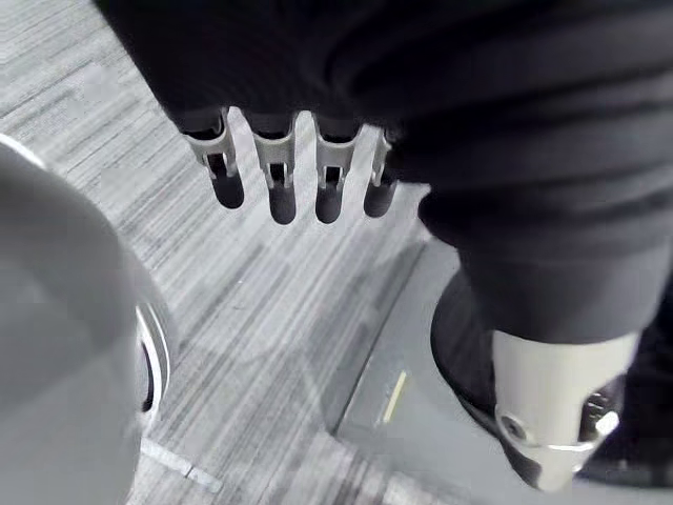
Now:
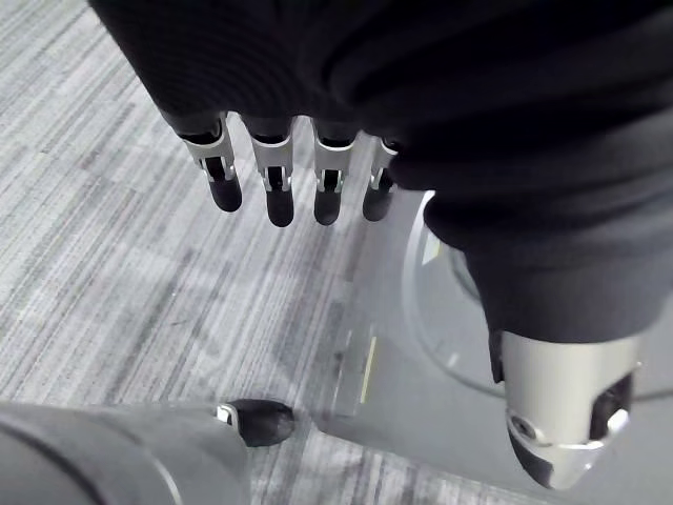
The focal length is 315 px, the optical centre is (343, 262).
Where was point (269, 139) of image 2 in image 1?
on the gripper
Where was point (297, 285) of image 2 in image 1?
[337, 302]
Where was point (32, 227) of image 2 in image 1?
[132, 182]
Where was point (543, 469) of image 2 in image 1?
on the gripper
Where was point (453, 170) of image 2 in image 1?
on the gripper
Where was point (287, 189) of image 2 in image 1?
on the gripper
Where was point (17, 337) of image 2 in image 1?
hidden
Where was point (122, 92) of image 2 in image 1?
hidden
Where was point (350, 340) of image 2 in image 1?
[366, 360]
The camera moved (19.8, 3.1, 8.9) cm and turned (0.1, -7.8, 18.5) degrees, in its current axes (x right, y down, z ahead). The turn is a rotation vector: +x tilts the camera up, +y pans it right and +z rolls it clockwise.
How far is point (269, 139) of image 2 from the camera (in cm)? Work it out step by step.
Match in image 1: it moves with the camera, so can't triangulate
Estimated depth ~ 12.4 cm
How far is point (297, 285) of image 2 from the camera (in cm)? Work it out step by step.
Match in image 1: (337, 302)
Lens distortion: small
With the camera's turn undone = (337, 302) rotated by (-0.1, 7.8, -18.5) degrees = (393, 296)
Disparity in x = 393 - 297 = 96 px
Pixels from centre = 393 - 343 = 50 px
Depth = (focal length * move right - pixels from centre * move ahead) / disparity = (315 * 19.8 - 50 * 8.9) / 96 = (6237 - 445) / 96 = 5792 / 96 = 60.3 cm
